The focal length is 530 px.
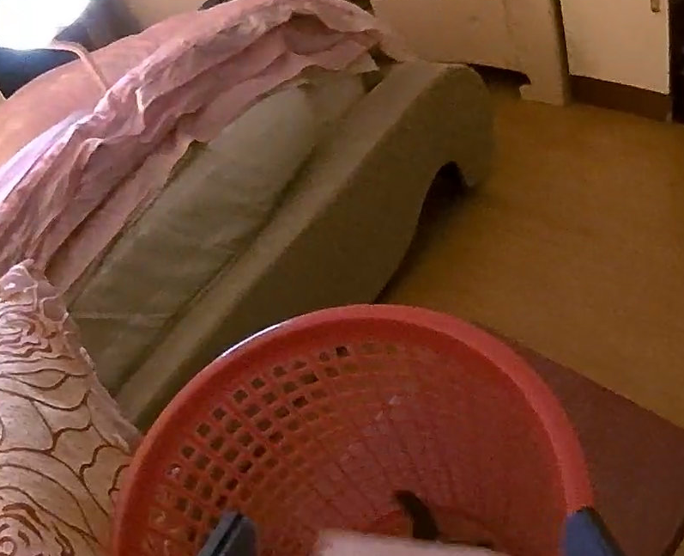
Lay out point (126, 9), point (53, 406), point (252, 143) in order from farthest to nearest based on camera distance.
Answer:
1. point (126, 9)
2. point (252, 143)
3. point (53, 406)

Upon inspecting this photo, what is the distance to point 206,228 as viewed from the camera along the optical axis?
2.609ft

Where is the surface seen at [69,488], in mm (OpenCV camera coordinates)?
(-140, 96, 224)

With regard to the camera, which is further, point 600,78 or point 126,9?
point 126,9

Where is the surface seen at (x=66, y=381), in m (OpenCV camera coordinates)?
(-0.175, 0.056, 0.297)

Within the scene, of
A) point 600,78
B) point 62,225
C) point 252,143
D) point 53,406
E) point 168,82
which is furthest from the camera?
point 600,78

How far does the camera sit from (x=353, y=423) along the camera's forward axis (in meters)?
0.27

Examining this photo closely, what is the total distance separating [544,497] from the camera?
178mm

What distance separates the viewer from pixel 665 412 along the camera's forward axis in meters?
0.65

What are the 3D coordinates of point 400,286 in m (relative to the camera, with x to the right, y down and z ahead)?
(0.113, 0.016, 1.029)

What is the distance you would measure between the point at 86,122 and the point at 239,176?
26.1cm

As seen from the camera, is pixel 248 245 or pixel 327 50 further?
pixel 327 50

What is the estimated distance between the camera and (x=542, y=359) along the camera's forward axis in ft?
1.32

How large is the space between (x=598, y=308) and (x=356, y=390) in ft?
2.33

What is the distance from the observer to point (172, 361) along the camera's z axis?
0.73 m

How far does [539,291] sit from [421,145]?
35.0cm

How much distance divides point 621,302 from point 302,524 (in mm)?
749

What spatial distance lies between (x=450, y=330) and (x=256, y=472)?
13.5cm

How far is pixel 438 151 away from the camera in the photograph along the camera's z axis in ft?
3.34

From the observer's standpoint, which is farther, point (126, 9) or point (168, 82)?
point (126, 9)

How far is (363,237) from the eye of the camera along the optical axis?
93.5 cm

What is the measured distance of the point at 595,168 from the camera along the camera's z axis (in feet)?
3.57

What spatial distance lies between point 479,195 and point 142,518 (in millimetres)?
1040
